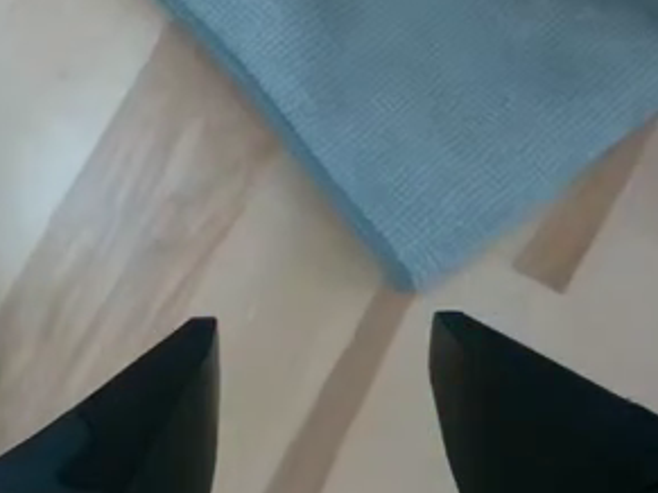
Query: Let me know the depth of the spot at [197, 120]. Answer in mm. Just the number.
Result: 205
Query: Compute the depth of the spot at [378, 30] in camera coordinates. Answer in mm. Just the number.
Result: 208
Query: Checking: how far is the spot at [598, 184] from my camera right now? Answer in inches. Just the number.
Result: 8.2
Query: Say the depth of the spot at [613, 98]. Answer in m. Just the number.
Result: 0.207
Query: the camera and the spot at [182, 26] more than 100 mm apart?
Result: yes
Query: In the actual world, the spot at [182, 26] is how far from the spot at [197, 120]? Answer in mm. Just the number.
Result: 28
